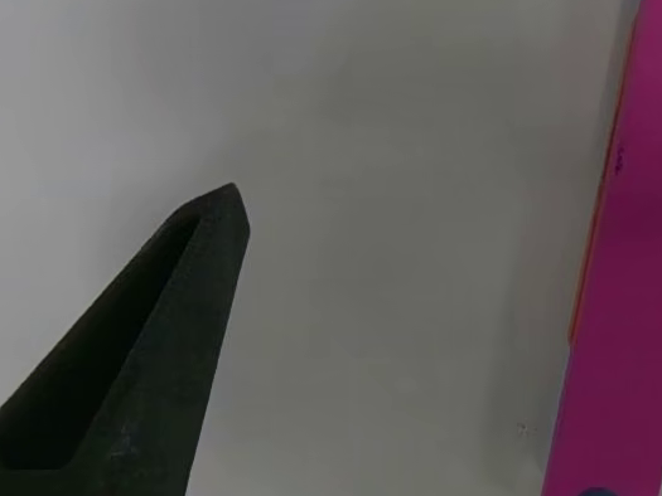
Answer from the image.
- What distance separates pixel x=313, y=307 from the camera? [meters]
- 0.155 m
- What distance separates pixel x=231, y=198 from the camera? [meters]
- 0.124 m
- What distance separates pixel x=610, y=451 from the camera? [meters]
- 0.133 m
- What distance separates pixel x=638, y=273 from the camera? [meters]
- 0.130 m
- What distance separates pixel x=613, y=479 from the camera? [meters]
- 0.133 m
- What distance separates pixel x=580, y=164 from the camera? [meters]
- 0.146 m
